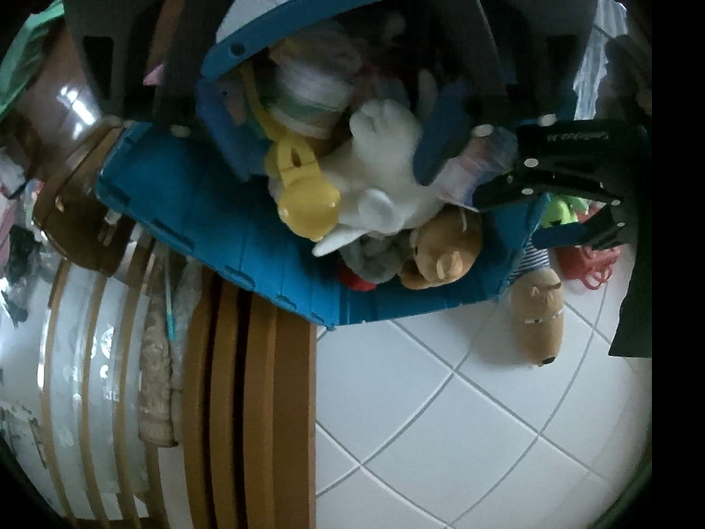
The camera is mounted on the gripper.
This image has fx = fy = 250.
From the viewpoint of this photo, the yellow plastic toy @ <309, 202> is 20.3 centimeters away.
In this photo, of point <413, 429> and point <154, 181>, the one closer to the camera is point <154, 181>.
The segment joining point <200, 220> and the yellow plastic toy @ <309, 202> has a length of 16.2 centimeters.
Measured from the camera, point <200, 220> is 28.0 centimeters away.
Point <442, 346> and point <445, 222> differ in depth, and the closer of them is point <445, 222>.
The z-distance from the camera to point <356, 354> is 76.4 centimeters.
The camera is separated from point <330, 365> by 77.2 centimeters.
